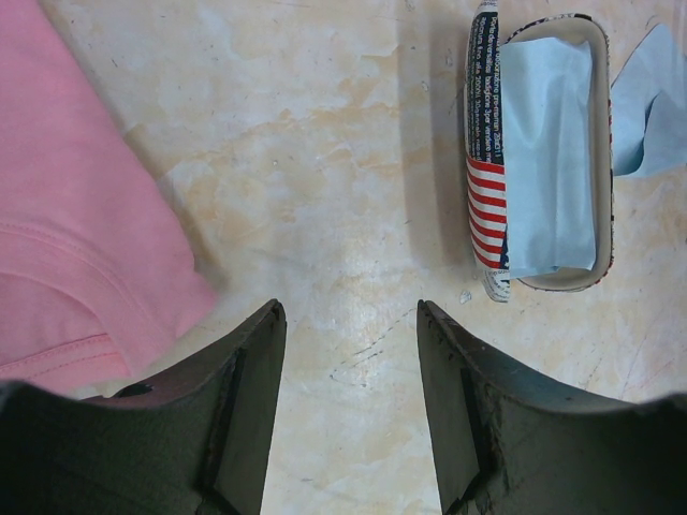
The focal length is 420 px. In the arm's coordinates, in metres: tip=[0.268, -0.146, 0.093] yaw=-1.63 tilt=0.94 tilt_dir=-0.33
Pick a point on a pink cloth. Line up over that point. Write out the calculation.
Pink cloth: at (101, 289)
Going straight down, the gripper lands at: (300, 297)
Offset right in the image ≈ -0.091 m
Offset up in the image ≈ 0.007 m
Image right, in the arm's axes = (cos(yaw), sin(yaw)) = (cos(-1.63), sin(-1.63)) = (-0.059, -0.998)
Image up, in the arm's axes = (-sin(yaw), cos(yaw)) = (0.998, -0.059)
Move = offset right · image right + offset up · image up = -0.091 · (-0.059, -0.998) + 0.007 · (0.998, -0.059) = (0.012, 0.090) m
Target = tip + move = (0.268, -0.146) + (0.012, 0.090) = (0.280, -0.056) m
Distance to move = √(0.012² + 0.090²) = 0.091 m
Lined up already (within 0.02 m)? 0.091 ≥ 0.02, so no
